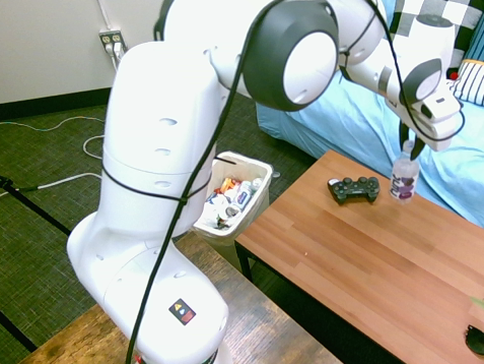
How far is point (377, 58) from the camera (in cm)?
70.2
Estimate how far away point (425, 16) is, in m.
0.700
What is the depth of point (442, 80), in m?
0.768
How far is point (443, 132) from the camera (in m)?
0.791
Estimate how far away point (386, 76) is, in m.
0.692
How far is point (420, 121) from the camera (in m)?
0.838
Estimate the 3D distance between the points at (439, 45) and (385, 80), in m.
0.113
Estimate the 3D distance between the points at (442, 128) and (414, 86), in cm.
15.2
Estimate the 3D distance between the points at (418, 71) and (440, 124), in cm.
15.7
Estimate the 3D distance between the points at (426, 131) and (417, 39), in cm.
21.5
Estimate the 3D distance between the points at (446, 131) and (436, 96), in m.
0.075
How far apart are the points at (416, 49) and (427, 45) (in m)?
0.021
